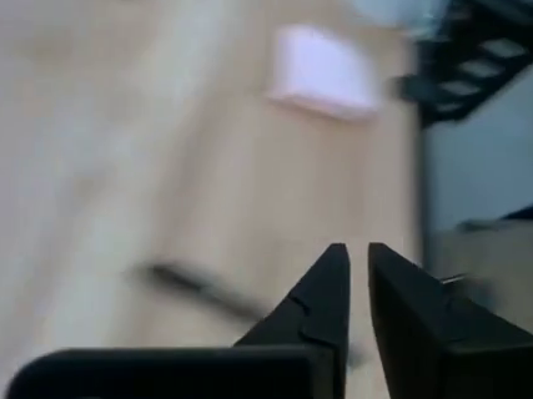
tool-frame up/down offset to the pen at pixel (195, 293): down by 3.2 in
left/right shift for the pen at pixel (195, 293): left by 3.1 in
